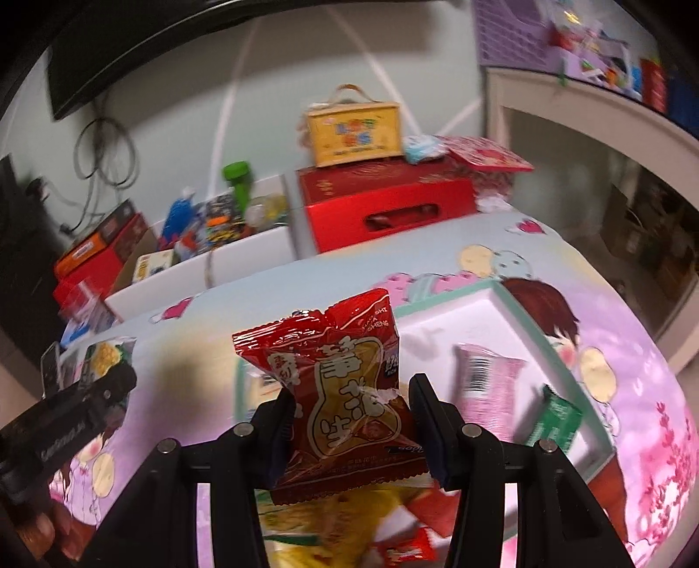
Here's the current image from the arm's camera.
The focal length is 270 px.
1. Give me the depth of the spot at pixel (272, 351). Measure in cm.
9.7 centimeters
2. How far into the scene is the spot at pixel (192, 350), counting from the camera in cm?
29.8 centimeters
3. Say the depth of the spot at pixel (532, 441). Measure in cm.
15.2 centimeters
